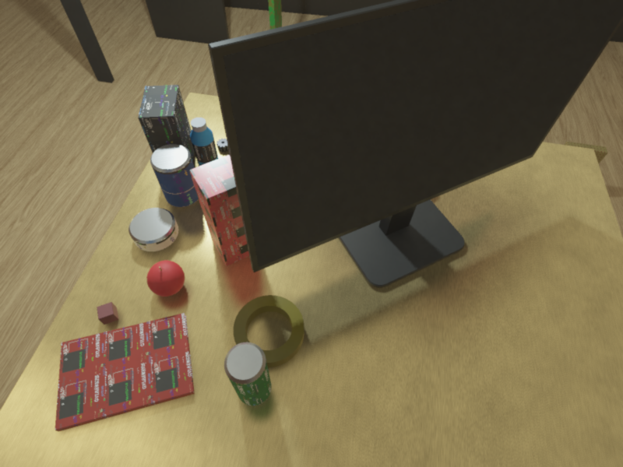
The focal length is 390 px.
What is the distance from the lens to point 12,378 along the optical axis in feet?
4.781

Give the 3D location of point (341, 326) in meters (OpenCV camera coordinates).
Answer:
(0.051, 0.158, 0.672)

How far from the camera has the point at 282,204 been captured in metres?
0.521

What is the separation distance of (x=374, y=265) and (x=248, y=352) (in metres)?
0.313

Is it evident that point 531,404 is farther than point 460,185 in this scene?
No

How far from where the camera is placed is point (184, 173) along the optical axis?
74.2 cm

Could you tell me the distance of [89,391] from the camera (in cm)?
59.1

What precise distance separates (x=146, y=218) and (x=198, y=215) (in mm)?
99

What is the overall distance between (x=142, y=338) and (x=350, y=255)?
1.265 feet

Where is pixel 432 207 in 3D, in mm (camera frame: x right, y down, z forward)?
(250, -54, 814)

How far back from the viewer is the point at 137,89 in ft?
8.065

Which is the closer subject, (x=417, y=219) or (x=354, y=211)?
(x=354, y=211)

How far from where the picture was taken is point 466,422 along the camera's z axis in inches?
23.26

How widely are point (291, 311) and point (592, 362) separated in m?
0.500

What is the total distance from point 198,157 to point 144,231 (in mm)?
212

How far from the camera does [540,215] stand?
82.3cm

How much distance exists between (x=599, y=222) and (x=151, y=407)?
2.984 feet

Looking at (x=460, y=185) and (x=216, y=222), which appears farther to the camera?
(x=460, y=185)

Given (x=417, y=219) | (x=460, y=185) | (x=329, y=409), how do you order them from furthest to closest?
(x=417, y=219) > (x=460, y=185) > (x=329, y=409)

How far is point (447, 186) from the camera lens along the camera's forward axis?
70.9 cm

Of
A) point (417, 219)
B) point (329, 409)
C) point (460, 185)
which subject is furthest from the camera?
point (417, 219)

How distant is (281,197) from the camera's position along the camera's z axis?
50.9 cm

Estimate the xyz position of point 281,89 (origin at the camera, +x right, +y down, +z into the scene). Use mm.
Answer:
(-29, -139, 381)
